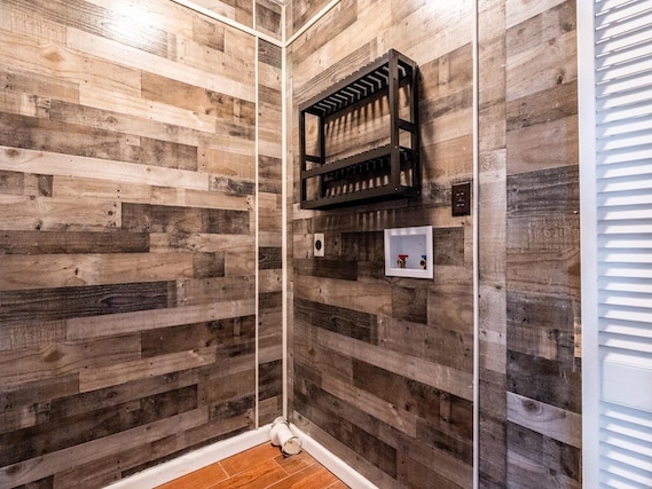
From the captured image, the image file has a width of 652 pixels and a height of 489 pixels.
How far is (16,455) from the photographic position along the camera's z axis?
1.37 meters

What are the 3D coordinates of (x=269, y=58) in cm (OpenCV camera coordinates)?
(-34, -113, 206)

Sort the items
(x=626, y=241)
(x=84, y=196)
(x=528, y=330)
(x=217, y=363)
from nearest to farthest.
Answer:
1. (x=626, y=241)
2. (x=528, y=330)
3. (x=84, y=196)
4. (x=217, y=363)

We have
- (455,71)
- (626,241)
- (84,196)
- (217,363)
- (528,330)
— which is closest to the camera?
(626,241)

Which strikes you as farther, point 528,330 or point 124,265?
point 124,265

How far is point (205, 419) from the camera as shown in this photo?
1.82 meters

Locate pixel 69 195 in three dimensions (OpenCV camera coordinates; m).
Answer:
(-1.12, -0.21, 1.48)

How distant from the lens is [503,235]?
1.12 meters

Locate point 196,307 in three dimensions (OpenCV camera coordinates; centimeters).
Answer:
(-68, 33, 179)

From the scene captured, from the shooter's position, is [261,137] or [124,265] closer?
[124,265]

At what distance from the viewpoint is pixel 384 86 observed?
151cm

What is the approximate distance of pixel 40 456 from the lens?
4.65ft

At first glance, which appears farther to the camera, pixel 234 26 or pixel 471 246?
pixel 234 26

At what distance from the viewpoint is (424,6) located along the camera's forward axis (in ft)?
4.42

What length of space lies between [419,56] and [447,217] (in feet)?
2.18

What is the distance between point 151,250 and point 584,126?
69.4 inches

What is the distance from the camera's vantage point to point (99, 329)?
154cm

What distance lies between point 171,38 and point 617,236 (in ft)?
6.65

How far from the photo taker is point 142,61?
64.8 inches

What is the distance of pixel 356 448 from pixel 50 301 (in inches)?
60.5

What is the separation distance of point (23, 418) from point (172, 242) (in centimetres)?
92

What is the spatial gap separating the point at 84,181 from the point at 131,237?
1.01 feet

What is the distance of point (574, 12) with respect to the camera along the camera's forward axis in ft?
3.20
